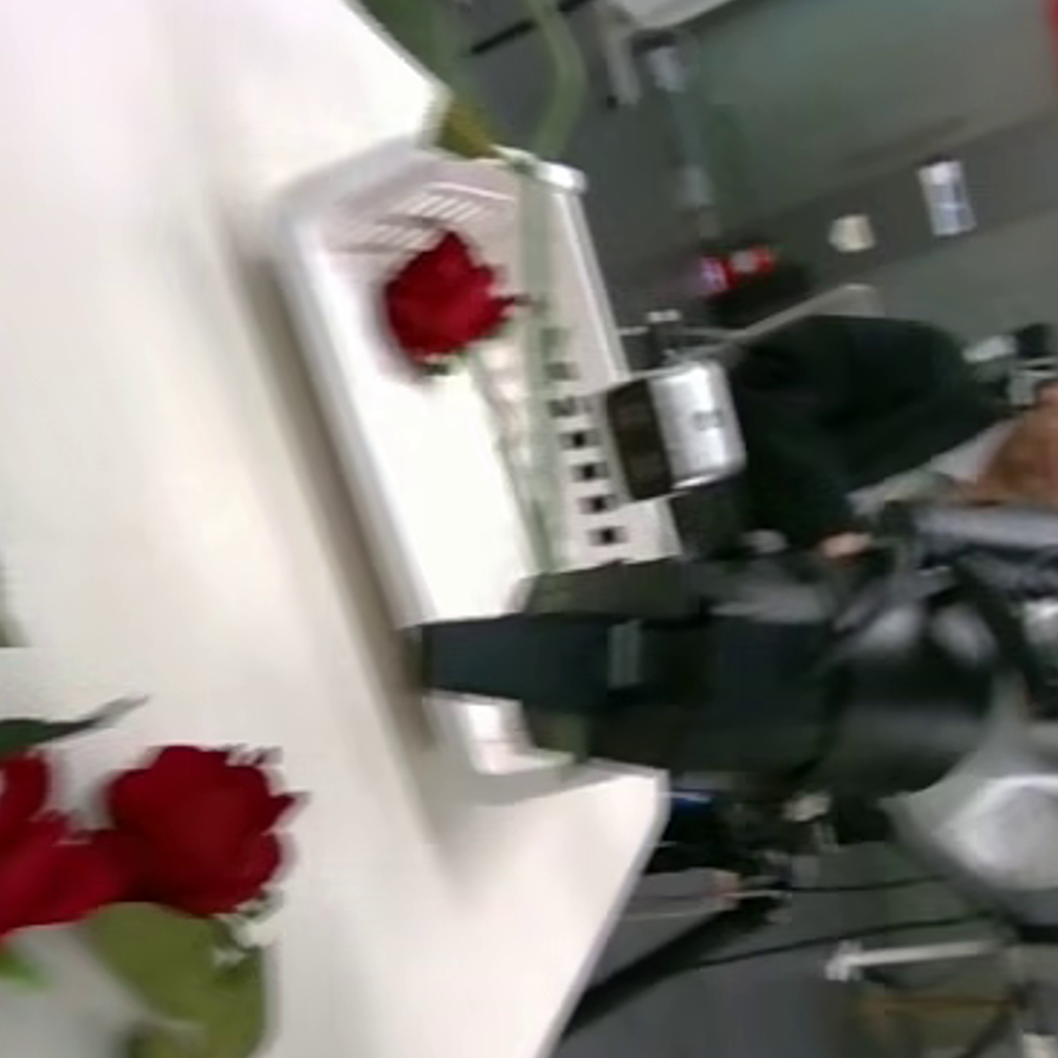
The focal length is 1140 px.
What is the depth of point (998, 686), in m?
0.36
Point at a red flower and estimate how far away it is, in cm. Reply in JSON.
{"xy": [177, 828], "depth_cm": 41.5}
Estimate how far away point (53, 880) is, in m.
0.34
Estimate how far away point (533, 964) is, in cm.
75.7
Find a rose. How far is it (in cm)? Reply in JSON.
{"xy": [446, 296], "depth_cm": 69.9}
